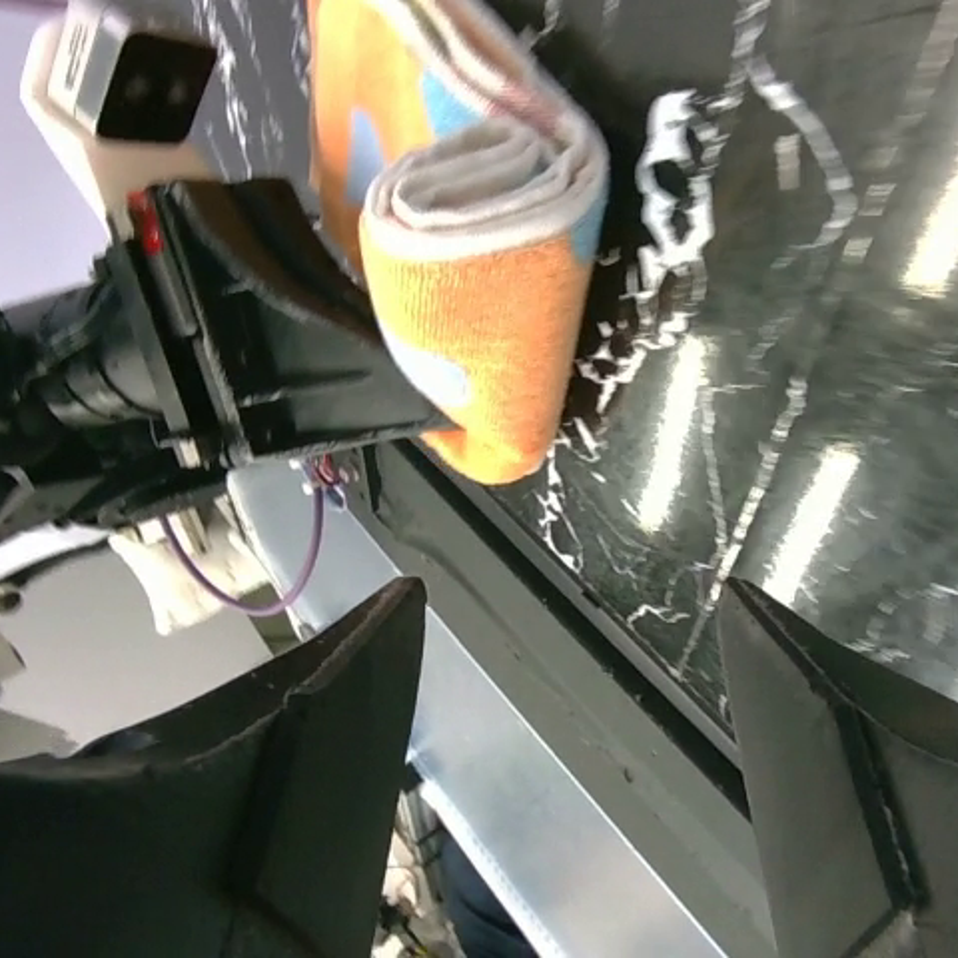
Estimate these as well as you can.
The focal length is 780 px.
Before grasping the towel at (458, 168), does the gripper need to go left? yes
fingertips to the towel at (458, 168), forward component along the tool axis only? 12cm
